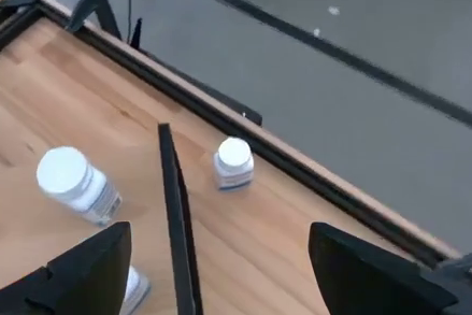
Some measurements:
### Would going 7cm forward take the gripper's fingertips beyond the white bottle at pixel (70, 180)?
No.

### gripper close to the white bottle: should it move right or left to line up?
Left.

